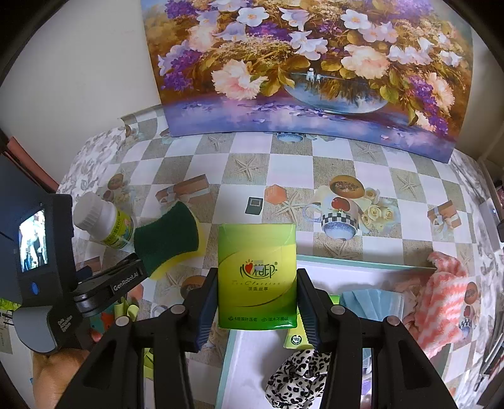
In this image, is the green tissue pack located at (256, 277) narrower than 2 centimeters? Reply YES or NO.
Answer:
NO
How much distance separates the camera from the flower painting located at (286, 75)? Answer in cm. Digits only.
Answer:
22.8
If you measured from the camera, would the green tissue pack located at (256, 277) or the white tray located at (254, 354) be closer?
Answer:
green tissue pack
